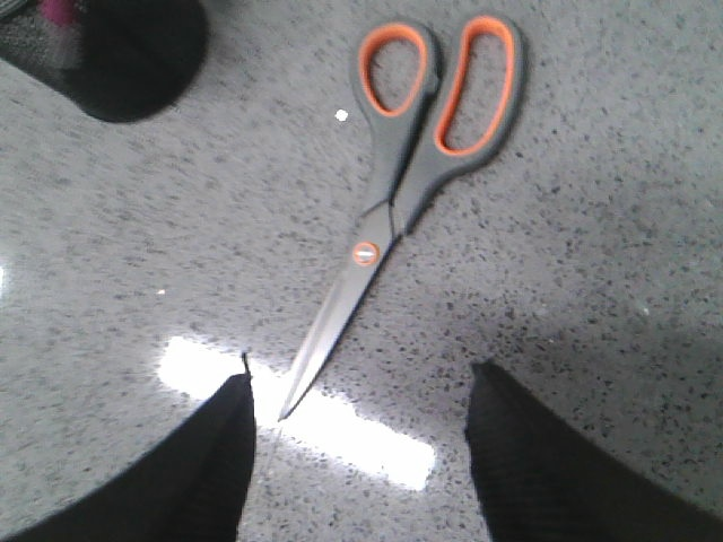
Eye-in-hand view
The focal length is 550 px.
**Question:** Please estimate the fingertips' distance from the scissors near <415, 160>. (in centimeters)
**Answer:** 14.5 cm.

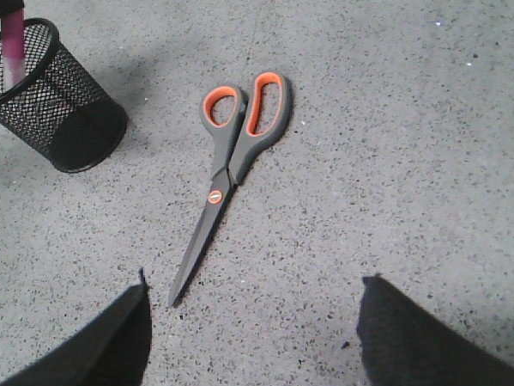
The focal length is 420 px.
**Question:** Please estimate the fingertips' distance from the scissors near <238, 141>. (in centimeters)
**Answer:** 21.6 cm.

